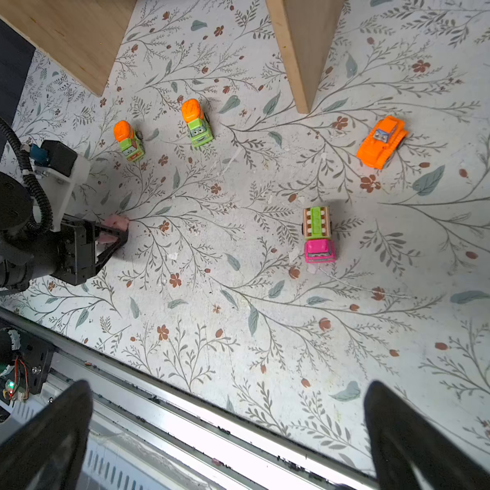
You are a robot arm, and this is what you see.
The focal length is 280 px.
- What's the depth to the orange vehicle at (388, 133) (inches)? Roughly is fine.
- 10 in
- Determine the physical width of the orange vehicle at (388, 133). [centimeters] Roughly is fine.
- 3 cm
